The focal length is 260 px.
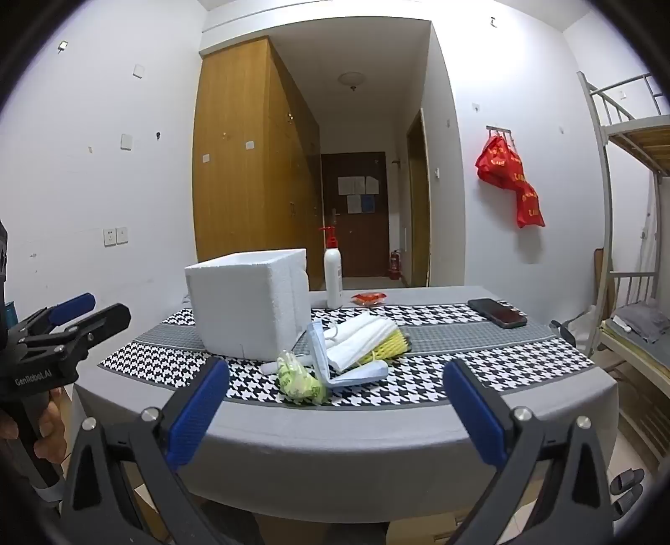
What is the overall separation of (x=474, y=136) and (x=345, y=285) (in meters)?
2.558

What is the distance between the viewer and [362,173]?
142.05 inches

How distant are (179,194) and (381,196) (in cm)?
294.5

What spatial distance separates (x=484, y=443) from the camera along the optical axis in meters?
0.062

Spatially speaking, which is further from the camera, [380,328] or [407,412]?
[380,328]

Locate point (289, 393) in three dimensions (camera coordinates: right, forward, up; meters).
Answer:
(-0.053, 0.273, -0.123)

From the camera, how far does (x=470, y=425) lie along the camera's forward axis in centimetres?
7.3

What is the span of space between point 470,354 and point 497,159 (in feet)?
4.240

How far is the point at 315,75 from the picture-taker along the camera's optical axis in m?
1.936

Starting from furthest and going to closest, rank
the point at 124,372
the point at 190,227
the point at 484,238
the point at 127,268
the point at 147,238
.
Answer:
1. the point at 190,227
2. the point at 484,238
3. the point at 147,238
4. the point at 127,268
5. the point at 124,372

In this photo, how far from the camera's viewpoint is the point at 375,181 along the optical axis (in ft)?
11.857

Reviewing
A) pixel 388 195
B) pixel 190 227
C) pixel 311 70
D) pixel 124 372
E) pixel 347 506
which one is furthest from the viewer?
pixel 388 195

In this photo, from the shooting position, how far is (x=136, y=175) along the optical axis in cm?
96.5

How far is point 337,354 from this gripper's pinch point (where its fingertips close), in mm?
205

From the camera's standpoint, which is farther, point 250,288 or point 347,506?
point 250,288

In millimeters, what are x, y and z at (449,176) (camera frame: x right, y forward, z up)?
(754, 1481, 727)

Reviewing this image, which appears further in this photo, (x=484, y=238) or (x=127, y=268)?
(x=484, y=238)

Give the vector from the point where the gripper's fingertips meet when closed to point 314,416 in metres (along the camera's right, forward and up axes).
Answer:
(-0.024, 0.128, -0.108)

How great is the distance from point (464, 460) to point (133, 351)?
1.882ft

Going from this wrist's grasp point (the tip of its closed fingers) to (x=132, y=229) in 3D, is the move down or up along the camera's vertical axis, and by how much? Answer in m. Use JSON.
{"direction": "up", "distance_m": 0.327}

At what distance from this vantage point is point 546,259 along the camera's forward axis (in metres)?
1.277

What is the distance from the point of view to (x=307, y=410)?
0.878 ft

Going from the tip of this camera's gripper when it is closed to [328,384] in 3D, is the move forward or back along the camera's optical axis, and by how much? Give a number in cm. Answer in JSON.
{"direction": "forward", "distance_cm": 14.9}

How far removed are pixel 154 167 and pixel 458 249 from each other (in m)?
1.904

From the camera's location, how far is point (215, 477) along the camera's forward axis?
0.707 feet

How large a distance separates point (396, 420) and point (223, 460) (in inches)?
7.79

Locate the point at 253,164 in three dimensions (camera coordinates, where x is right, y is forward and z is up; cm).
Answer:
(-51.9, 143.7, 76.1)
